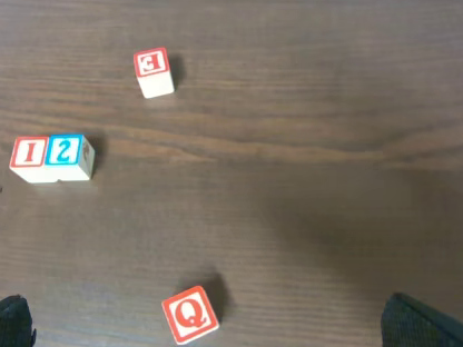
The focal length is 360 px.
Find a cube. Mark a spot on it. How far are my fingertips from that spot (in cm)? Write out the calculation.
Where the fingertips would meet: pixel (200, 323), depth ≈ 9.5 cm
Cube: pixel (154, 76), depth ≈ 32.5 cm
Ahead = object depth - fingertip depth = 32.5 - 9.5 = 23.0 cm
Right of the fingertips ≈ -4.2 cm
Down from the fingertips ≈ -13.8 cm
Distance = √(ahead² + right² + down²) = √(23.0² + (-4.2)² + (-13.8)²) = 27.1 cm
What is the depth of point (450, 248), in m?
0.271
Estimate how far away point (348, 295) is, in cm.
26.5
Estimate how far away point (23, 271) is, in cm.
29.5
